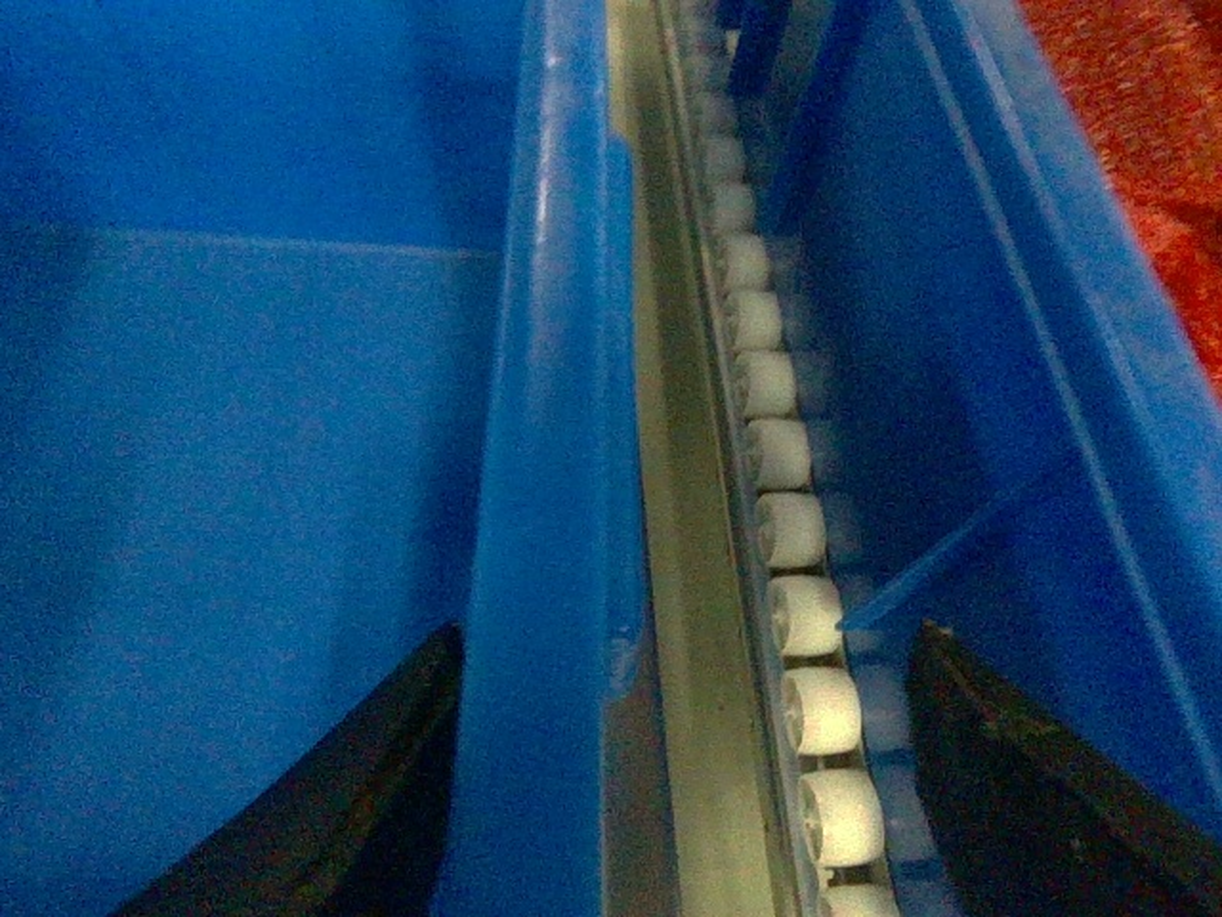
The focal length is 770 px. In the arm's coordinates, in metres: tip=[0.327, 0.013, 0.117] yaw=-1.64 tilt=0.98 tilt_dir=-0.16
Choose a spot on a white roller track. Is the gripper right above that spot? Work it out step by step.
White roller track: at (795, 516)
Going straight down, the gripper lands at: (591, 758)
Offset right in the image ≈ 0.083 m
Offset up in the image ≈ 0.099 m
Image right, in the arm's axes = (cos(yaw), sin(yaw)) = (cos(-1.64), sin(-1.64)) = (-0.069, -0.998)
Image up, in the arm's axes = (-sin(yaw), cos(yaw)) = (0.998, -0.069)
Move = offset right × image right + offset up × image up = 0.083 × (-0.069, -0.998) + 0.099 × (0.998, -0.069) = (0.093, -0.090) m
New position = tip + move = (0.327, 0.013) + (0.093, -0.090) = (0.420, -0.077) m
Distance to move = √(0.093² + (-0.090)²) = 0.129 m
Lined up (within 0.02 m)? 0.129 ≥ 0.02, so no
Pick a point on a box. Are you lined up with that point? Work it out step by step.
Box: at (249, 478)
Going straight down, the gripper lands at: (591, 758)
Offset right in the image ≈ -0.121 m
Offset up in the image ≈ 0.087 m
Image right, in the arm's axes = (cos(yaw), sin(yaw)) = (cos(-1.64), sin(-1.64)) = (-0.069, -0.998)
Image up, in the arm's axes = (-sin(yaw), cos(yaw)) = (0.998, -0.069)
Move = offset right × image right + offset up × image up = -0.121 × (-0.069, -0.998) + 0.087 × (0.998, -0.069) = (0.095, 0.115) m
New position = tip + move = (0.327, 0.013) + (0.095, 0.115) = (0.422, 0.128) m
Distance to move = √(0.095² + 0.115²) = 0.149 m
Lined up (within 0.02 m)? 0.149 ≥ 0.02, so no
